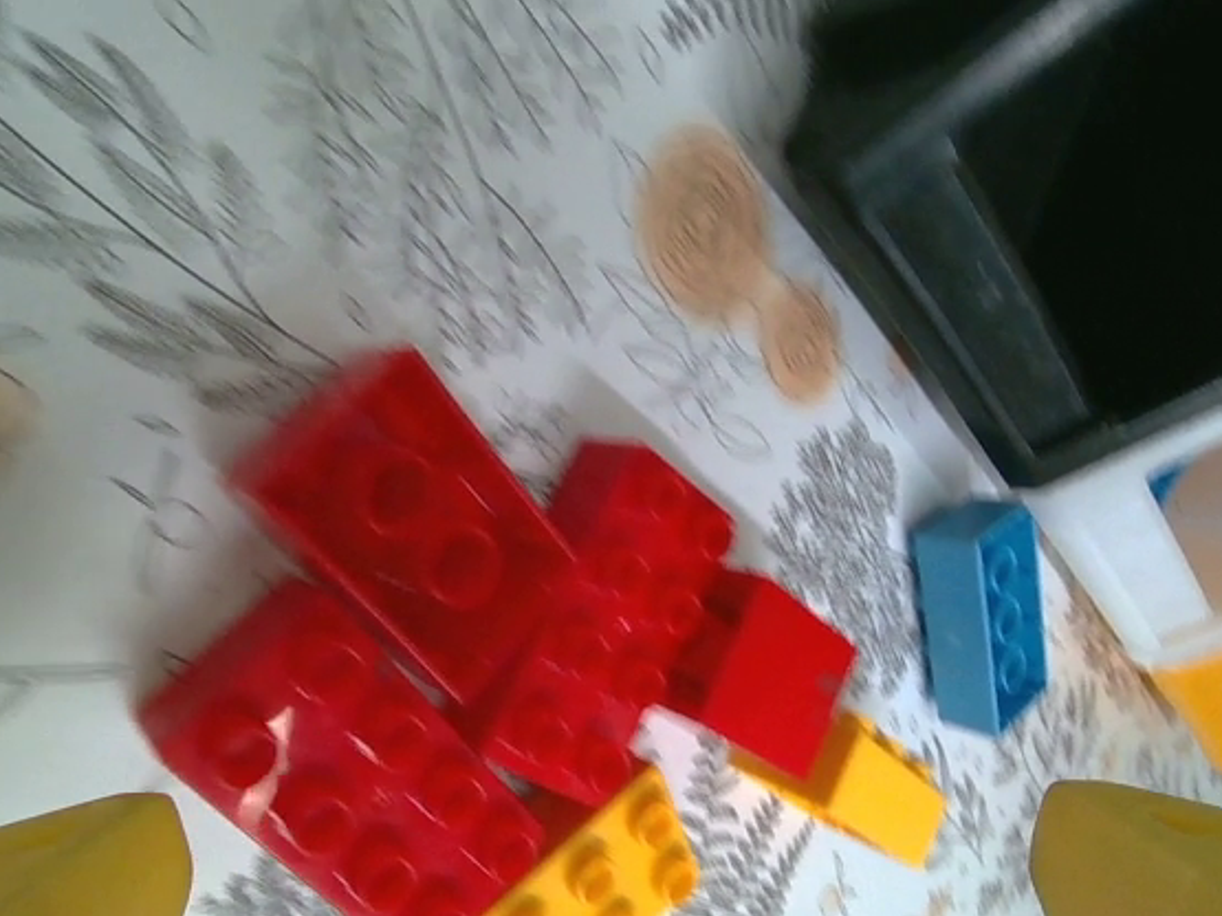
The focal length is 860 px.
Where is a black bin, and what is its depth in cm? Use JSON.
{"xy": [1042, 170], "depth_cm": 26.5}
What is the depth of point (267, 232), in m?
0.133
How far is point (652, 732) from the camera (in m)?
0.196
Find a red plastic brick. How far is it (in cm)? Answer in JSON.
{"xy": [293, 729], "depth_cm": 12.4}
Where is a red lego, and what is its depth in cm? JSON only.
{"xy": [758, 674], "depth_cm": 16.8}
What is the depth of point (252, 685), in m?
0.120
